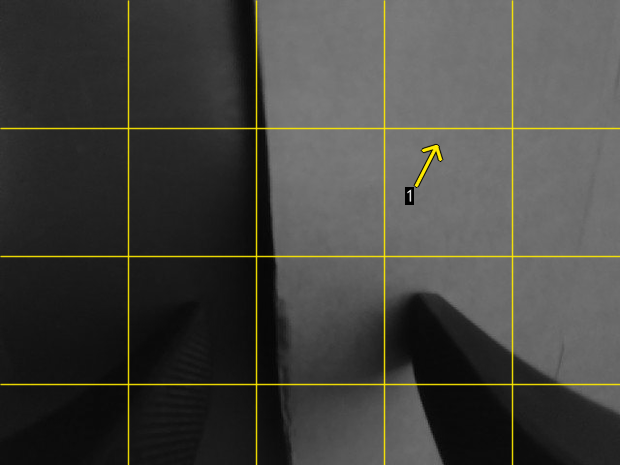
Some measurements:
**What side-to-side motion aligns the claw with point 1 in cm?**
3 centimeters to the right

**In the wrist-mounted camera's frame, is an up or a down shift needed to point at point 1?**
Up

